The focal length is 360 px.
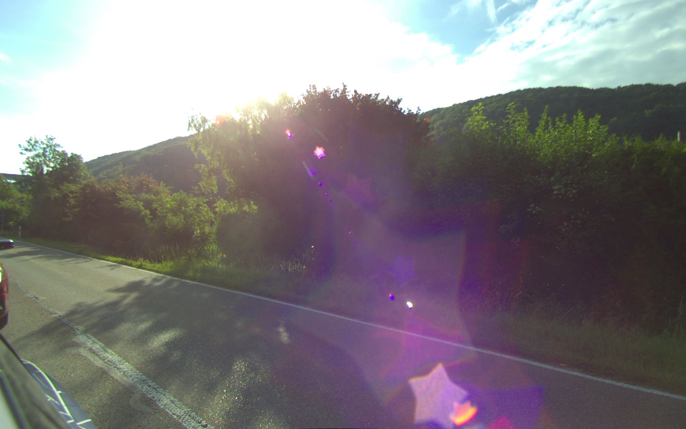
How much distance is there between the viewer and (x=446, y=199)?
868 cm

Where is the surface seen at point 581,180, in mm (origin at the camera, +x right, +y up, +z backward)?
(4796, 620, -7008)

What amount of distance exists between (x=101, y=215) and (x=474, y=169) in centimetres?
2136

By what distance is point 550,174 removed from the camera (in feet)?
24.2

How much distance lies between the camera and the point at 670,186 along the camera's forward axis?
6.56 m

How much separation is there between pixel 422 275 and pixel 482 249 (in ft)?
6.78

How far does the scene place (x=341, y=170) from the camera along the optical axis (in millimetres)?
11668

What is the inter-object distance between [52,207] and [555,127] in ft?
154

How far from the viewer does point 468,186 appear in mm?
8493

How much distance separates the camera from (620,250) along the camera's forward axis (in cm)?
757

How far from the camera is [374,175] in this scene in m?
11.1

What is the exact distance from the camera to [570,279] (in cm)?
777

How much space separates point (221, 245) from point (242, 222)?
4.59 feet

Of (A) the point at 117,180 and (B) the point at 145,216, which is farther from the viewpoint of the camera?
(A) the point at 117,180

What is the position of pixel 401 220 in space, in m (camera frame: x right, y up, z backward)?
(1.83, -0.20, -10.27)

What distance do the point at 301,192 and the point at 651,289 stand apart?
27.6ft

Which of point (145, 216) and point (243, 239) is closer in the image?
point (243, 239)

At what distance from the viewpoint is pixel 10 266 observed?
11909 mm

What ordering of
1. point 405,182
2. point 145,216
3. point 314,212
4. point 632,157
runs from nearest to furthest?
point 632,157
point 405,182
point 314,212
point 145,216

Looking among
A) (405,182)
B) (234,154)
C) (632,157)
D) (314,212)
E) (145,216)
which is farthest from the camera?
(145,216)

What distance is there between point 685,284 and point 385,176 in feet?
23.3

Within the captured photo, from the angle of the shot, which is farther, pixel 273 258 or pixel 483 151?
pixel 273 258

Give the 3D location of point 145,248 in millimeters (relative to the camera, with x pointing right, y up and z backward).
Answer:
(-11029, -1983, -20431)
